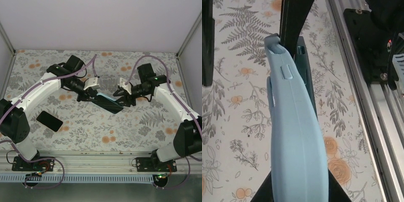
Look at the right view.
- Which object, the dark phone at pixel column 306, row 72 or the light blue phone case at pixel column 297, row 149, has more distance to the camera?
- The dark phone
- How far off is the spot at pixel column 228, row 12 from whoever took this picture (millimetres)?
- ~430 millimetres
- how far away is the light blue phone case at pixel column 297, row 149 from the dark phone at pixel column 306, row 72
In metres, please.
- ~0.064 metres
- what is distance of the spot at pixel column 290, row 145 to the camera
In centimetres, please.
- ~6.7 centimetres
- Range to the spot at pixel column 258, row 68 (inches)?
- ~15.1 inches
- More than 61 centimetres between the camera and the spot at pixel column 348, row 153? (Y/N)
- N
